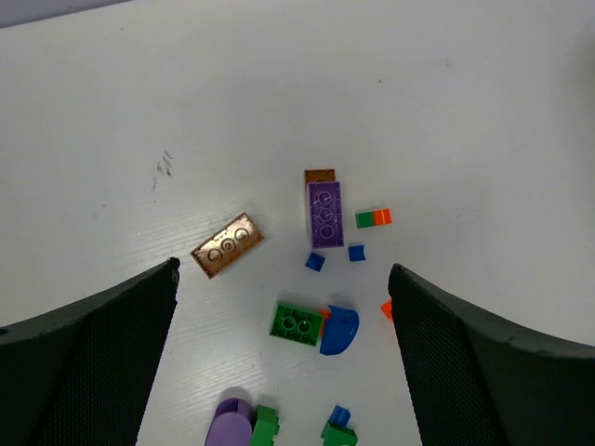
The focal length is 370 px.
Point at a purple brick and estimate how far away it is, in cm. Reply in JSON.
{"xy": [325, 211], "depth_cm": 35.3}
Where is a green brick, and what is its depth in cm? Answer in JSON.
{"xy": [296, 324], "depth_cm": 35.7}
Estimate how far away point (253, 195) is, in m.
0.374
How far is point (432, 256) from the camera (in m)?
0.393
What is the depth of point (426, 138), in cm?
39.6
